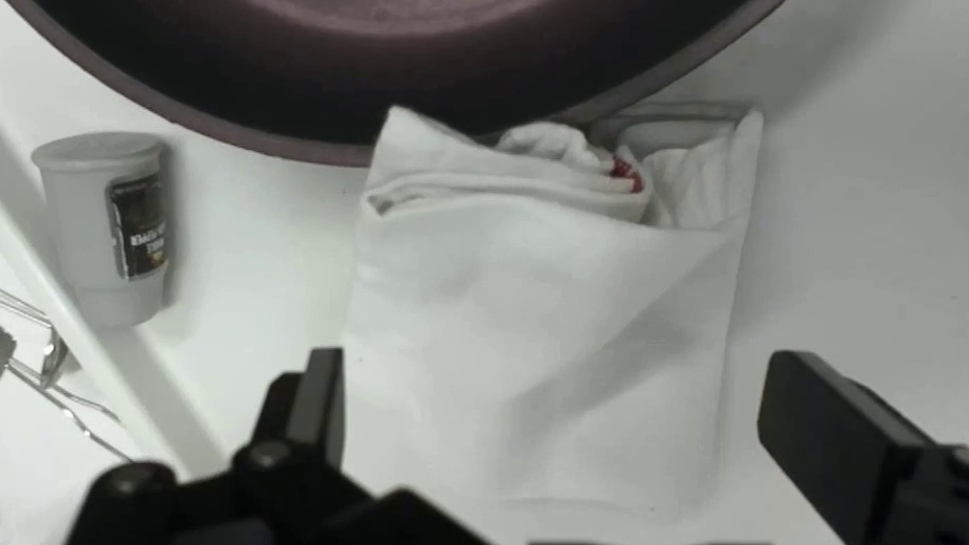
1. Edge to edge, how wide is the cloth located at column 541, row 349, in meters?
0.127 meters
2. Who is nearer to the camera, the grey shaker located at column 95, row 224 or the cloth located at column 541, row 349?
the cloth
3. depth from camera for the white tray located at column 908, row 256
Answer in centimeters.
25.6 centimeters
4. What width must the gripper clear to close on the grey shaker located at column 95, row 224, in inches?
1.7 inches
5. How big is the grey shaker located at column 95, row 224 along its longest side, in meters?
0.076 meters
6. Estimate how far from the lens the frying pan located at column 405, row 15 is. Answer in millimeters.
266 millimeters
